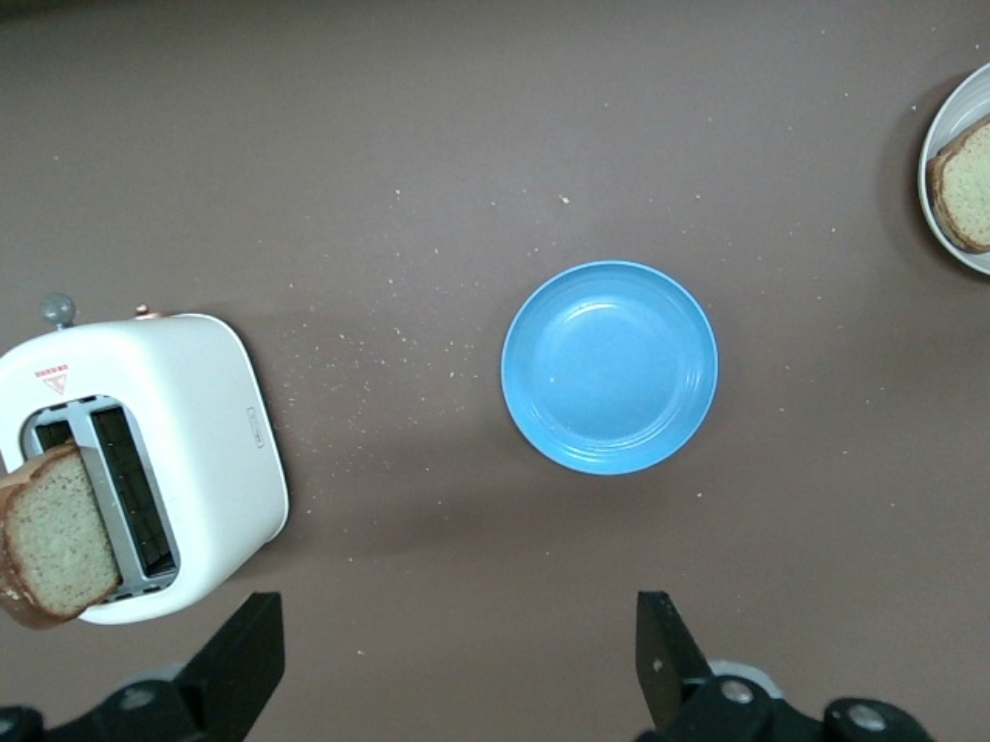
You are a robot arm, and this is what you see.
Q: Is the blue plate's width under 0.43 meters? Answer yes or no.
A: Yes
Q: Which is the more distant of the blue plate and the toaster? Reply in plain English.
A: Measured from the camera, the farther of the blue plate and the toaster is the blue plate.
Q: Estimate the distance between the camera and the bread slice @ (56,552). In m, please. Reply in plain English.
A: Along the camera's viewing axis, the bread slice @ (56,552) is 0.390 meters out.
